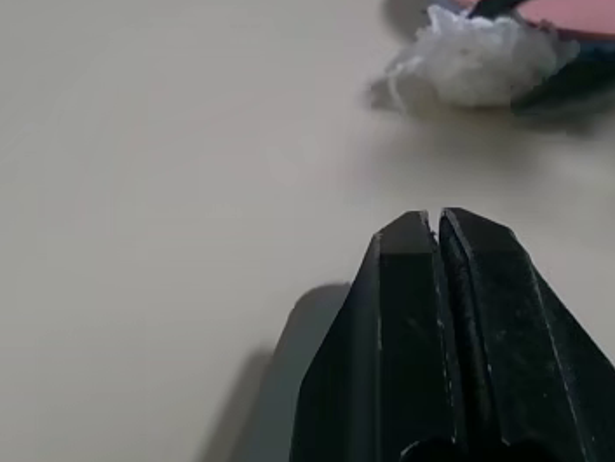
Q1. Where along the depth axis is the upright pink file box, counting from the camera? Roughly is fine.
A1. I can't find the upright pink file box in this picture.

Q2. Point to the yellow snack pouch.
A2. I don't see a yellow snack pouch.

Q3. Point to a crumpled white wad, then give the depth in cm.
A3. 466,61, 30 centimeters

